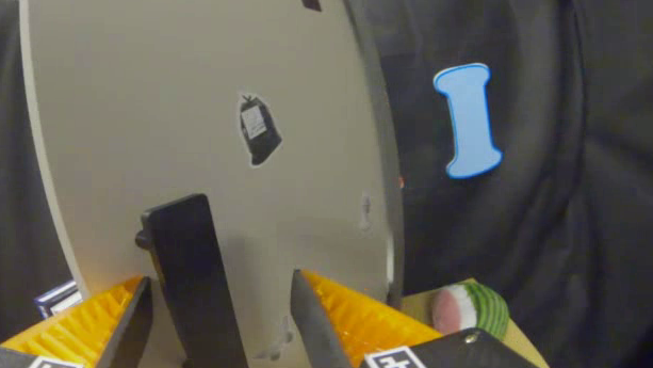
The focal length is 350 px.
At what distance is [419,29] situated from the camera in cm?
84.7

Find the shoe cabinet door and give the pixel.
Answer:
(168, 63)

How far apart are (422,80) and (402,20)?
0.19m

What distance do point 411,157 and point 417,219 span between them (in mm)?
209

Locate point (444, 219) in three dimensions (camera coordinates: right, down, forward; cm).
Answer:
(35.7, 12.4, 99.9)

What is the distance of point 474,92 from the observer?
0.87 meters

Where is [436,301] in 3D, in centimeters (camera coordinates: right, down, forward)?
(33.3, 38.0, 91.7)

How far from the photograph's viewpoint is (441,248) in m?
1.03

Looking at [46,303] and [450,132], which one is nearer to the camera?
[46,303]

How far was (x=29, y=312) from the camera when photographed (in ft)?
2.02

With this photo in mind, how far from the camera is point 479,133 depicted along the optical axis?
90.2 centimetres

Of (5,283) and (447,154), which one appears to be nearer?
(5,283)

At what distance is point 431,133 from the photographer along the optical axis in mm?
932

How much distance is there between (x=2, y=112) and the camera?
1.991ft

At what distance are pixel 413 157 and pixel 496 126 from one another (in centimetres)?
26.4

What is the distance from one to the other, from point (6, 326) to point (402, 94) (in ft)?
4.17

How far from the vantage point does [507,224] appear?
0.96m

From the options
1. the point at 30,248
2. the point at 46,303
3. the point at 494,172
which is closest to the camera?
the point at 46,303
